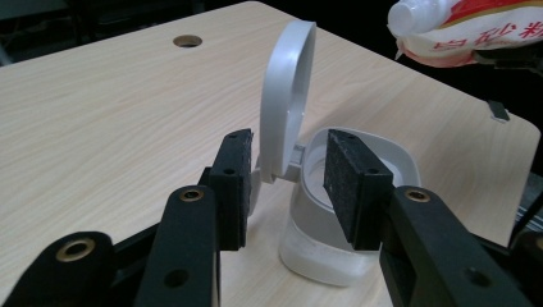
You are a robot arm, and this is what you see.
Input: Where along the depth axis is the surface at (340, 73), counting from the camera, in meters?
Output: ~0.456m
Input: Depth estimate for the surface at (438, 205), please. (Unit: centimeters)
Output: ~7.1cm
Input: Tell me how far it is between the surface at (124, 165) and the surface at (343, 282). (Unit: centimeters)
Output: ~23.6cm
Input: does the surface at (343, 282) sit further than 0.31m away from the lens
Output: No
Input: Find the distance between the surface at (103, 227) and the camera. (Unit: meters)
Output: ~0.240m
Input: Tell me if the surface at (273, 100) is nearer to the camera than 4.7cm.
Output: No
